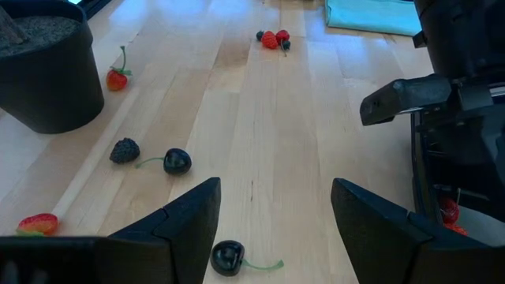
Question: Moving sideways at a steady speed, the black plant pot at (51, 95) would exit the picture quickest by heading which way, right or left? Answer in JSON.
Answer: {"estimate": "left"}

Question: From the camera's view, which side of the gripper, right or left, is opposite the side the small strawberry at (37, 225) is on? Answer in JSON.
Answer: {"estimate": "right"}

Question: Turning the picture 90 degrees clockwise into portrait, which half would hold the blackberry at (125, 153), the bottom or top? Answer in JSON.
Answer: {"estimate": "top"}

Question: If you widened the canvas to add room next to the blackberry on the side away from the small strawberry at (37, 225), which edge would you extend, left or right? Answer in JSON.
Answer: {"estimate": "right"}

